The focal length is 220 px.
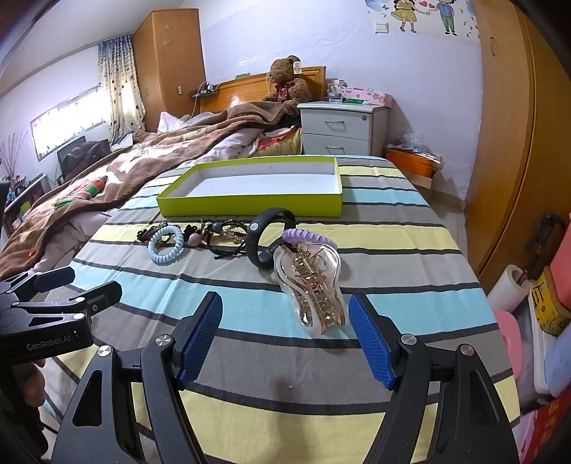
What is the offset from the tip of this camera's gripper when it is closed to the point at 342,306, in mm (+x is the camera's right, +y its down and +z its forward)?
(40, 10, 16)

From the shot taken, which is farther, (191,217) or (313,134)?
(313,134)

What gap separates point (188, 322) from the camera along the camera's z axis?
8.5 centimetres

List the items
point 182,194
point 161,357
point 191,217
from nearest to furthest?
point 161,357 → point 191,217 → point 182,194

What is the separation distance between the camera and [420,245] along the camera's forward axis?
0.710 ft

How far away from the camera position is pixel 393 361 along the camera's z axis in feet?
0.209

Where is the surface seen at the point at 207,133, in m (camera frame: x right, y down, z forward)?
(-0.442, -0.617, 1.119)

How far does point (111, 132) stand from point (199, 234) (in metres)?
2.766

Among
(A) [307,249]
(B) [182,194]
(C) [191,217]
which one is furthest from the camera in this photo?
(B) [182,194]

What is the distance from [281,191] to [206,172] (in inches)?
7.23

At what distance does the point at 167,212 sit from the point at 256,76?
5.655 feet

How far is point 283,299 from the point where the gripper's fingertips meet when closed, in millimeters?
57

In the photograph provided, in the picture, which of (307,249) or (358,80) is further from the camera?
(358,80)

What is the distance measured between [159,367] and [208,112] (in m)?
2.300

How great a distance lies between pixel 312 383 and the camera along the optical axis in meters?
0.124

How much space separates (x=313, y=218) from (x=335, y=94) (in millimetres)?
1123

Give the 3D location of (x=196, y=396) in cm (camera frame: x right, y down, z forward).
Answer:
(-6.2, 11.1, 11.7)

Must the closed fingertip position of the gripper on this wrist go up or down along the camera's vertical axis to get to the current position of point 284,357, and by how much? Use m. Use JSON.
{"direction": "down", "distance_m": 0.048}

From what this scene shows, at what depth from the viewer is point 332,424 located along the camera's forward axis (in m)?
0.099

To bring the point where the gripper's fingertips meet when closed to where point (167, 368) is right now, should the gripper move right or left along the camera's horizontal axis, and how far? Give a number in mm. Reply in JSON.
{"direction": "left", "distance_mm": 41}

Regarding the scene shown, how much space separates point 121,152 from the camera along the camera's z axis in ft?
4.766

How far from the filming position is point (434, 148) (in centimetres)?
105.4

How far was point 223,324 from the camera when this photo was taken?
0.167m

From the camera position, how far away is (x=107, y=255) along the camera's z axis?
253 millimetres

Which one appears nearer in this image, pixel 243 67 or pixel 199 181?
pixel 199 181

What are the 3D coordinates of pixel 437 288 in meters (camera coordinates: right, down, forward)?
(0.147, 0.047, 0.169)

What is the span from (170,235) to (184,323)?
0.212m
